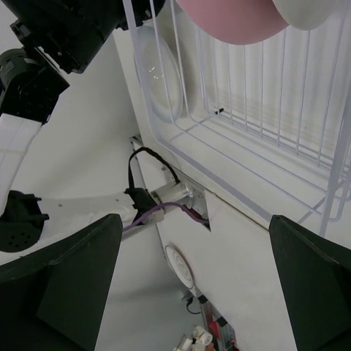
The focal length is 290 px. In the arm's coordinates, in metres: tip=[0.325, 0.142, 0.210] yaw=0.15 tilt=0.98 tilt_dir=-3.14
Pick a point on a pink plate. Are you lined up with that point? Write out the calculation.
Pink plate: at (237, 18)
Going straight down, the gripper lands at: (339, 143)
Error right in the image ≈ -0.053 m
Error up in the image ≈ 0.075 m
Image right, in the arm's axes = (cos(yaw), sin(yaw)) = (cos(0.15), sin(0.15)) = (0.989, 0.149)
Image up, in the arm's axes = (-sin(yaw), cos(yaw)) = (-0.149, 0.989)
Move = error right × image right + error up × image up = -0.053 × (0.989, 0.149) + 0.075 × (-0.149, 0.989) = (-0.064, 0.066) m
Target = tip + move = (0.325, 0.142) + (-0.064, 0.066) = (0.261, 0.208) m
Distance to move = √((-0.064)² + 0.066²) = 0.092 m
Lined up (within 0.02 m)? 0.092 ≥ 0.02, so no
